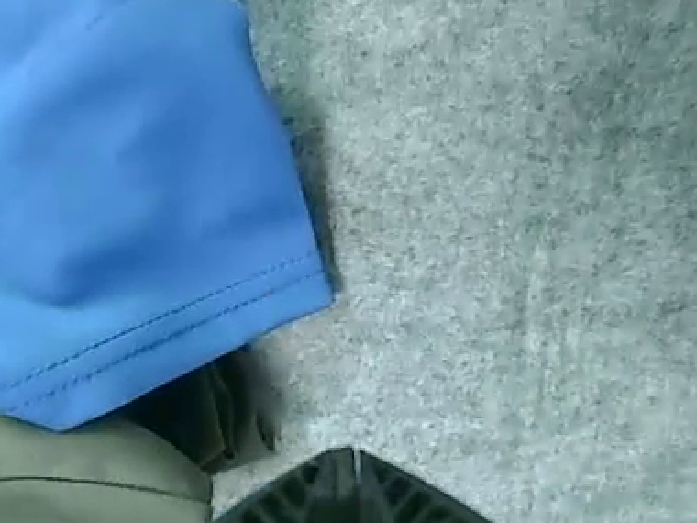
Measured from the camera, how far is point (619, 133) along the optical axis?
0.23 meters

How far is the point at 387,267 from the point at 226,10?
3.27 inches

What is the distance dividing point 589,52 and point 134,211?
5.09 inches

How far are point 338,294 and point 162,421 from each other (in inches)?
2.45

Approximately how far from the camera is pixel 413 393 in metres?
0.25

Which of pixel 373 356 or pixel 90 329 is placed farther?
pixel 373 356

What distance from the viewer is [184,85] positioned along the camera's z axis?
209 millimetres

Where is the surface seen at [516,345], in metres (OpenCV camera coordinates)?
(0.049, 0.025, 0.240)

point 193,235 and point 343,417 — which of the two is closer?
point 193,235

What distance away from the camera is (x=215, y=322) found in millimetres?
230

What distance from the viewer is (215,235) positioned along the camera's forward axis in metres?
0.23

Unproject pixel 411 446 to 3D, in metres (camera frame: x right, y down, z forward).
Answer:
(0.019, 0.056, 0.248)

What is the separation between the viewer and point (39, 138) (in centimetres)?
20.7

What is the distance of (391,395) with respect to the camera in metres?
0.25

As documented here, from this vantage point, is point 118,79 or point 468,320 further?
point 468,320

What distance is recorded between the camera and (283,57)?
24.6 centimetres

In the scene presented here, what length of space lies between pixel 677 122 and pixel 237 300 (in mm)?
131
